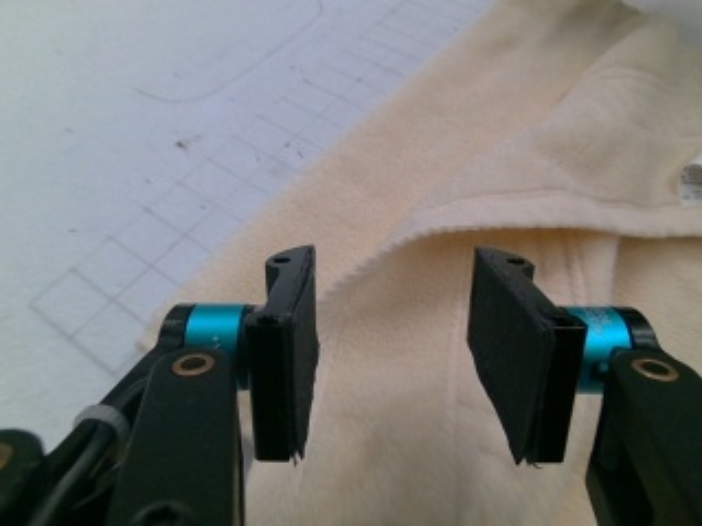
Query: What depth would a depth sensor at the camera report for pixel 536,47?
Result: Approx. 29.6 cm
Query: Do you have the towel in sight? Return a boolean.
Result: True
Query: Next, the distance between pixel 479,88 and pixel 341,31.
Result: Approx. 9.6 cm
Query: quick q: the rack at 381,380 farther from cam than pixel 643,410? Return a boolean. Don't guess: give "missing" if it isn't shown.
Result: missing
